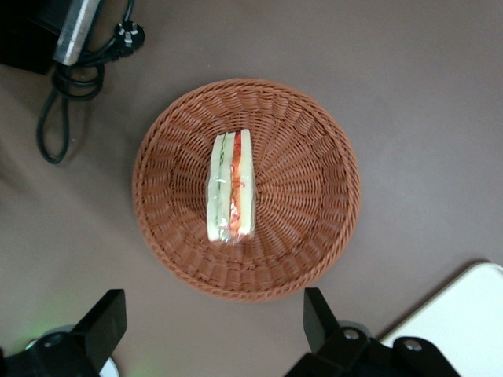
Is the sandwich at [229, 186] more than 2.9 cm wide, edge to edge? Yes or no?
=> yes
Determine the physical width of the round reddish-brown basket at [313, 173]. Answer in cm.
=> Roughly 29.1 cm.
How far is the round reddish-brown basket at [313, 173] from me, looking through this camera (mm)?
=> It's about 422 mm away.
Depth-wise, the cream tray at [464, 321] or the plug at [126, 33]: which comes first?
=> Going with the plug.
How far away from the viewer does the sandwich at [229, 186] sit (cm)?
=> About 35.2 cm from the camera.
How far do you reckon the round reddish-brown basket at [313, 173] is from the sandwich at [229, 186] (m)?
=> Estimated: 0.132 m.
